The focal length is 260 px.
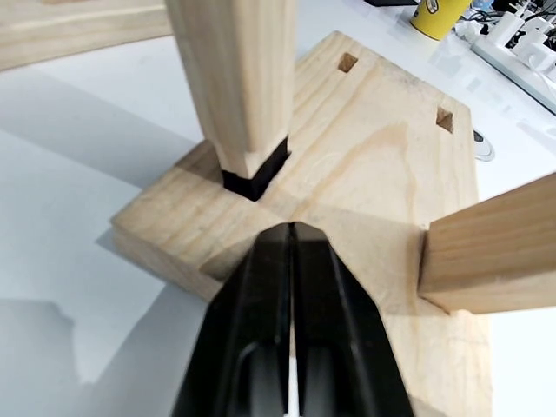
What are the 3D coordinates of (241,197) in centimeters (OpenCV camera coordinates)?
(-1.6, -0.9, 10.4)

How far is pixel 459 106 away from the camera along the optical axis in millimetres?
204

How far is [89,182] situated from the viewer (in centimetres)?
11.1

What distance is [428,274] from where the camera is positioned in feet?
0.356

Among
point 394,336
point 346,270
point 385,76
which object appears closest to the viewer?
point 346,270

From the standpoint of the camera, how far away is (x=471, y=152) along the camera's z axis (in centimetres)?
17.4

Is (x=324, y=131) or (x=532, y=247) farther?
(x=324, y=131)

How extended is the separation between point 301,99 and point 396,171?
0.216 ft

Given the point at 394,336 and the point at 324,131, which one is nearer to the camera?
the point at 394,336

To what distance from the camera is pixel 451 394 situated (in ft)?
0.294

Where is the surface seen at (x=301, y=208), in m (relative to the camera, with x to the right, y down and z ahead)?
(0.008, -0.005, 0.111)

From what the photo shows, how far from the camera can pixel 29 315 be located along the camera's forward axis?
0.084 m

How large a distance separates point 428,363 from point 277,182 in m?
0.088

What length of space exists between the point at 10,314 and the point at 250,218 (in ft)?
0.271

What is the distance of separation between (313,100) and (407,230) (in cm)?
8.9

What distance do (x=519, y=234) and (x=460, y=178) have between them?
3.19 inches

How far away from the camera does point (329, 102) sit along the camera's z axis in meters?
0.155

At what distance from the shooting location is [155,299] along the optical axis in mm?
96

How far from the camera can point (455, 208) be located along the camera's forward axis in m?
0.140

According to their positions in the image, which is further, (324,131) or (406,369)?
(324,131)

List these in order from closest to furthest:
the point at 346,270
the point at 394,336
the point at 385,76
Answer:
the point at 346,270 → the point at 394,336 → the point at 385,76

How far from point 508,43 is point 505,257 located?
0.625m

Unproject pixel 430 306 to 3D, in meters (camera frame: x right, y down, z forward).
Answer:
(0.059, 0.034, 0.106)
